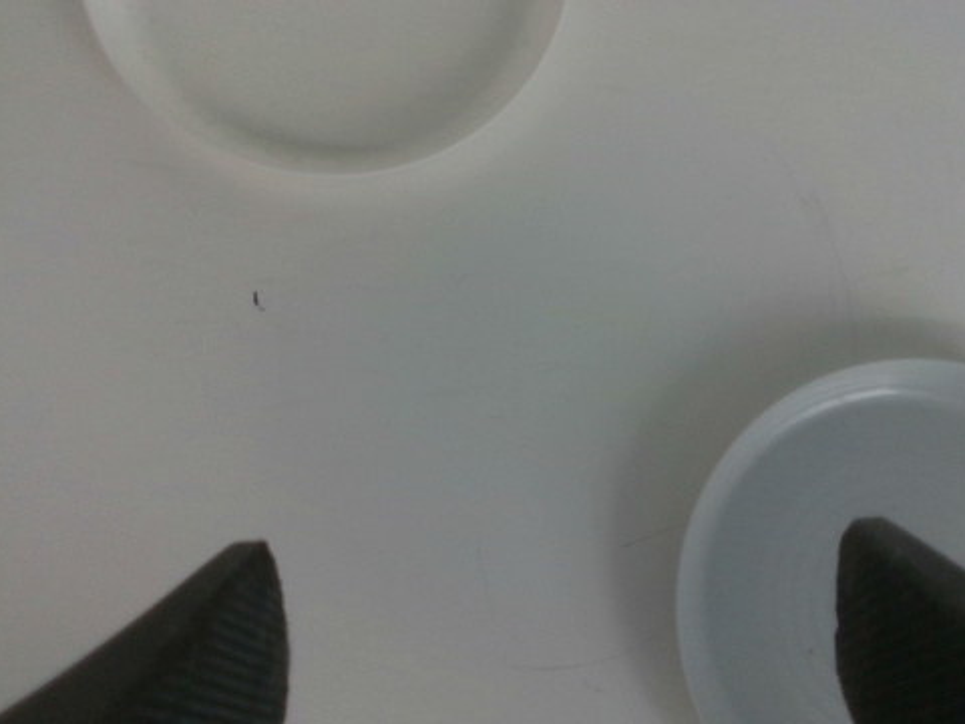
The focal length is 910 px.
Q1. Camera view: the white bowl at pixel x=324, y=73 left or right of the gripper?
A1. Left

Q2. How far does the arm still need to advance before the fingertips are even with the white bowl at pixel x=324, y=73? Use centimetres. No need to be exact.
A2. 28 centimetres

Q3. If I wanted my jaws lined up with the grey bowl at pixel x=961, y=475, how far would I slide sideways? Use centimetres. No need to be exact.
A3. 16 centimetres right

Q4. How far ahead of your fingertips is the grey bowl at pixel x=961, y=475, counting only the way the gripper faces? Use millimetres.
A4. 209 millimetres

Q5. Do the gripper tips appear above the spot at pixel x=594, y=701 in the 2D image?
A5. Yes

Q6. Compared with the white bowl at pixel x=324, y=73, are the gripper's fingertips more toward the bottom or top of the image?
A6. Bottom

